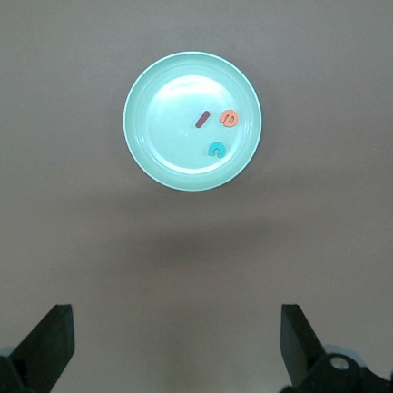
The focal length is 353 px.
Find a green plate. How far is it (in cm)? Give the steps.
Pixel: (171, 131)
Edge pixels: (192, 52), (192, 191)
Span in the image = 191 - 52 = 139 px
True span ≈ 19.8 cm
Distance from the camera = focal length · true span / span in the image = 353 · 19.8 / 139 = 50.3 cm
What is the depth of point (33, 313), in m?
0.579
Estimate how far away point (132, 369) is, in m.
0.601
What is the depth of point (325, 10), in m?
0.500
